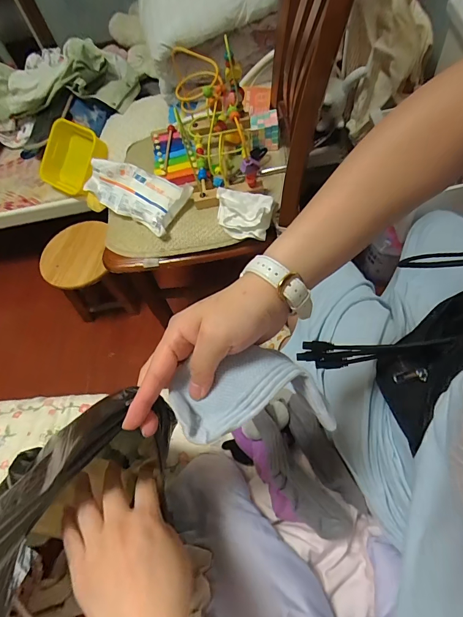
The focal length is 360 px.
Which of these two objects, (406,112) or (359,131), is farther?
(359,131)

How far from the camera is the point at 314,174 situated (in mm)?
1257

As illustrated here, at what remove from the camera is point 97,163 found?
2.479 ft

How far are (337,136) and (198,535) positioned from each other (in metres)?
1.06

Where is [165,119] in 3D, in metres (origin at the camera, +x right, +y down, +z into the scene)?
(-0.207, -0.589, 1.118)

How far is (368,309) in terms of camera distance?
1.853ft

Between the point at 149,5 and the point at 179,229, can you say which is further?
the point at 149,5

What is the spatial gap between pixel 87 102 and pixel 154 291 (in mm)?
671

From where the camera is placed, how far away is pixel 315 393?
271mm

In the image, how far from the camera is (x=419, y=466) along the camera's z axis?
0.999 ft

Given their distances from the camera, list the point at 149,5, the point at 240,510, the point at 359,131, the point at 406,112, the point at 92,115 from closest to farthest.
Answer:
1. the point at 406,112
2. the point at 240,510
3. the point at 149,5
4. the point at 359,131
5. the point at 92,115

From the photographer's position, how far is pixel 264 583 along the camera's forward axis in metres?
0.38

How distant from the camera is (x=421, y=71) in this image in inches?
35.83

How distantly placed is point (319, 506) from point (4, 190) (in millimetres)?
1340

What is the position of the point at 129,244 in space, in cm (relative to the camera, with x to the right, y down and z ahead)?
(-21.7, -13.6, 76.3)

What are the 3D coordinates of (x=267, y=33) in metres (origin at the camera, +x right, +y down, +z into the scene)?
(0.096, -0.723, 0.942)

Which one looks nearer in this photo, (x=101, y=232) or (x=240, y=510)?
(x=240, y=510)

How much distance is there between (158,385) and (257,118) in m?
0.75

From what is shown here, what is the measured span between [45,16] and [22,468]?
2.08 m

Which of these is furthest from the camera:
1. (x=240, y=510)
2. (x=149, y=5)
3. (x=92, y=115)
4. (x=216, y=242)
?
(x=92, y=115)

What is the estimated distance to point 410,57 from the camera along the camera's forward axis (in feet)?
2.91

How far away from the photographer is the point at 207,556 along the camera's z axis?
40.9 cm

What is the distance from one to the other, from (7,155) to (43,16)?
94.3 centimetres
